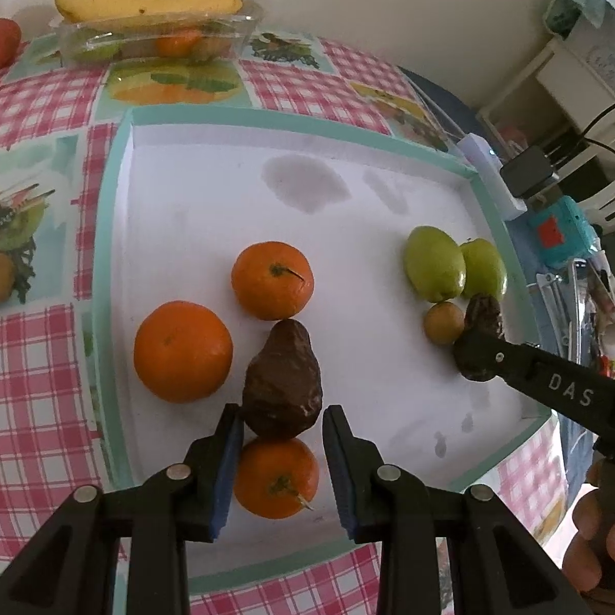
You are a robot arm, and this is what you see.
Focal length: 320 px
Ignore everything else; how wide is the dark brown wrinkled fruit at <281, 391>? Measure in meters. ~0.027 meters
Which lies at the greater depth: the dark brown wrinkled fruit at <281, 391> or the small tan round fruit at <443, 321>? the small tan round fruit
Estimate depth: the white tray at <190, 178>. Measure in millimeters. ~160 millimeters
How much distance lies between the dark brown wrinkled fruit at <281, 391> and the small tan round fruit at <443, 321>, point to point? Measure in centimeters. ~12.1 centimeters
